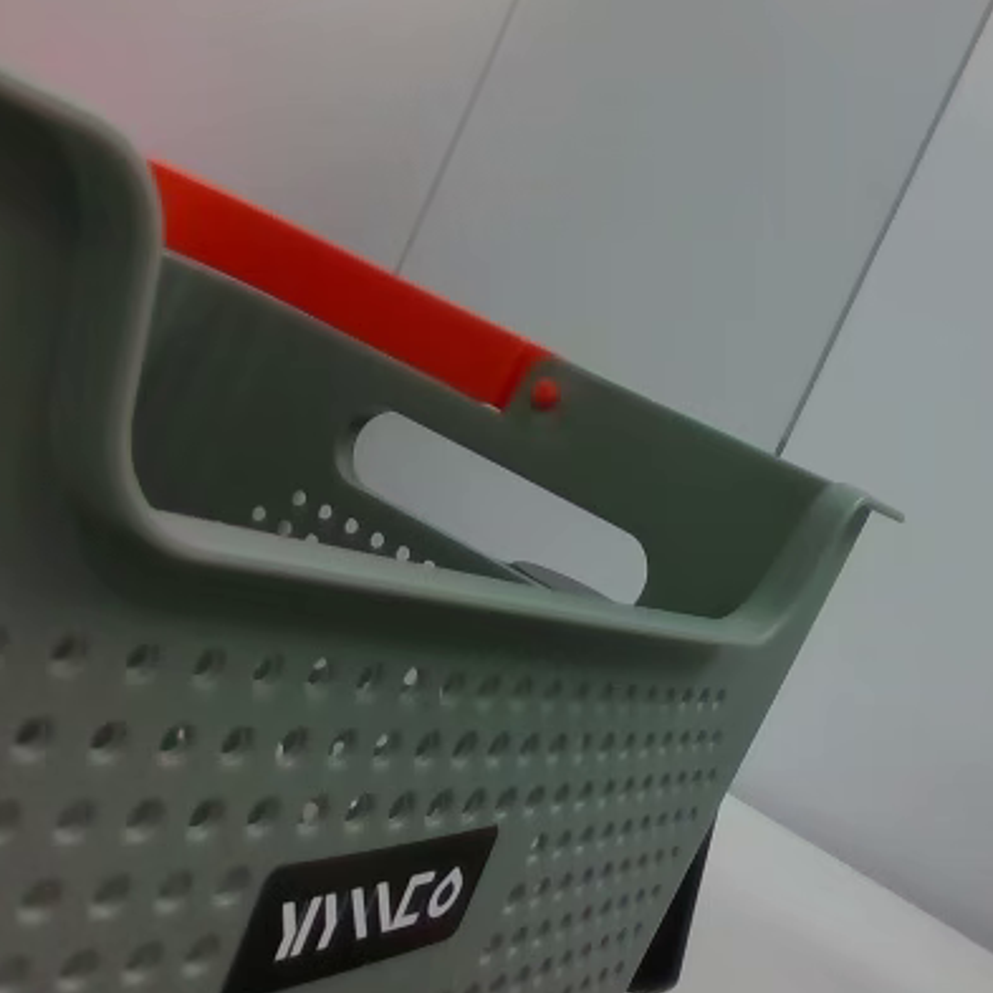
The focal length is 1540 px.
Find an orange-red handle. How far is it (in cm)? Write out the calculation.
Location: (218, 231)
Endpoints: (319, 319), (351, 253)
Size in the image = sqrt((351 - 319)^2 + (319 - 253)^2) = 73 px
Real size ≈ 2.2 cm
Depth = focal length * real size / size in the image = 1540 * 2.2 / 73 = 46.4 cm
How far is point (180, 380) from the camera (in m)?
0.463
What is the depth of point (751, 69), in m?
0.899
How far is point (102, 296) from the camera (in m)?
0.142
